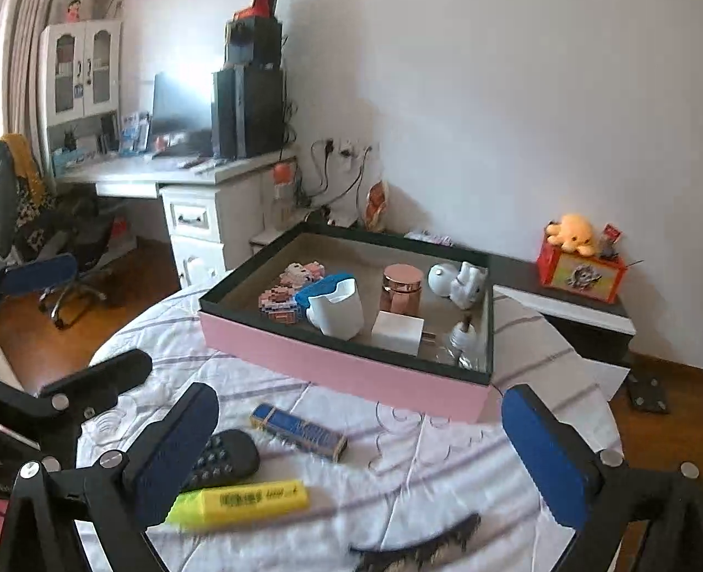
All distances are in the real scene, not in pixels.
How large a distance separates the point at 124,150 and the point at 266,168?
51.01 inches

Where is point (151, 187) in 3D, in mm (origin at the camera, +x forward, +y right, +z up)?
(1100, -763, 378)

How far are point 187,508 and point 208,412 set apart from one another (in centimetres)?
14.5

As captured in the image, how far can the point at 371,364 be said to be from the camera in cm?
26.8

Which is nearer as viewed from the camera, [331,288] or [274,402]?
[274,402]

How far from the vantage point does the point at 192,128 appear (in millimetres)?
1374

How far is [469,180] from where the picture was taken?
122.4cm

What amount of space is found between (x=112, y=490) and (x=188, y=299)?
0.390m

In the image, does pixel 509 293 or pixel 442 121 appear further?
pixel 442 121

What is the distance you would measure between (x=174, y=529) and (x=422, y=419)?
0.712 feet

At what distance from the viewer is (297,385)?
30.0 cm

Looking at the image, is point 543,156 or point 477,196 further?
point 477,196

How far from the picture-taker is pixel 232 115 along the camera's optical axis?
1.089 meters

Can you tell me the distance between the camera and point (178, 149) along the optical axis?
4.794ft

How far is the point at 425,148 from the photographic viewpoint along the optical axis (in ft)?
4.039

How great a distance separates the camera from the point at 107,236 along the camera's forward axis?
1542 millimetres

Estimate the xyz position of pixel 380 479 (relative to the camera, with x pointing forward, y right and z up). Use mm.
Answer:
(219, 21, -141)
